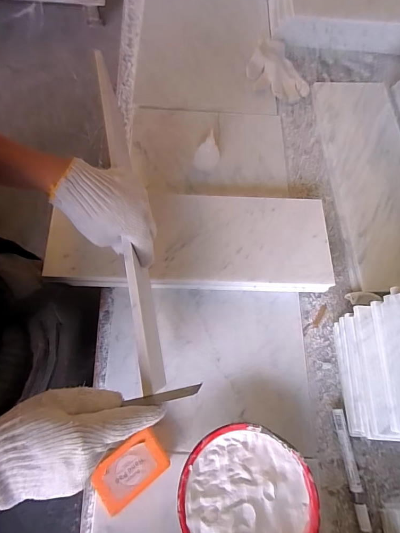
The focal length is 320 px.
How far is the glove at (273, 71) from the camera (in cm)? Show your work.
Edges: (259, 42), (297, 102)
Real size ≈ 15.5 cm
Size in the image = sqrt((297 - 259)^2 + (102 - 42)^2) = 71 px
Distance = focal length * real size / size in the image = 320 * 15.5 / 71 = 69.9 cm
